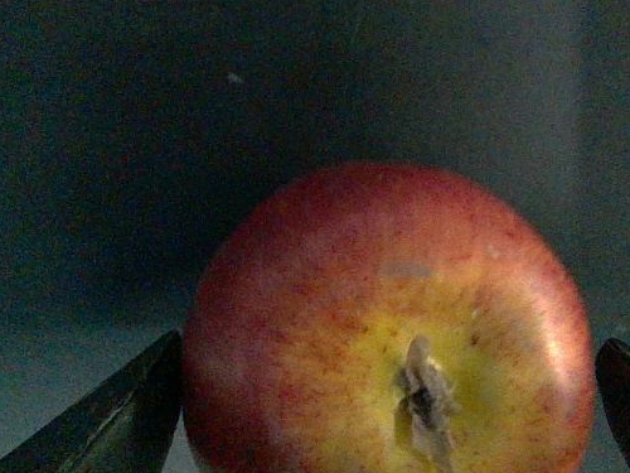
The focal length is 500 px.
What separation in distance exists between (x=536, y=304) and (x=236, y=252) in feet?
0.158

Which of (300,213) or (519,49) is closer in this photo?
(300,213)

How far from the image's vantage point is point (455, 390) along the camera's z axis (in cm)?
7.3

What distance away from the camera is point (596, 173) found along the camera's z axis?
139 millimetres

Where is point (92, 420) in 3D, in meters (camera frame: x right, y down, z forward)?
(-0.032, 0.027, 0.074)

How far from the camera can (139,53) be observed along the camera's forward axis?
137mm

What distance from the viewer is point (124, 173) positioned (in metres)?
0.136

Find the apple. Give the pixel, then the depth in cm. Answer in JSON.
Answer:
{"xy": [387, 362], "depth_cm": 7.2}

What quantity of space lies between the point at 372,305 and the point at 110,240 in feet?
0.292

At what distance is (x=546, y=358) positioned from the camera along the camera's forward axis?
74mm

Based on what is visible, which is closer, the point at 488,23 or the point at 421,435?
the point at 421,435

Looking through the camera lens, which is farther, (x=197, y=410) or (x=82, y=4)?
(x=82, y=4)

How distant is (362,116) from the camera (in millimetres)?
138

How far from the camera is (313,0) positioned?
139mm

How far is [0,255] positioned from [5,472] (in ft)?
0.275

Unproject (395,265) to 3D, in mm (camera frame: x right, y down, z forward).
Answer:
(12, 4, 73)

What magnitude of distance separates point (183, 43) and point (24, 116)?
0.149 ft

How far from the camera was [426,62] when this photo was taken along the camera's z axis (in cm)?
13.9
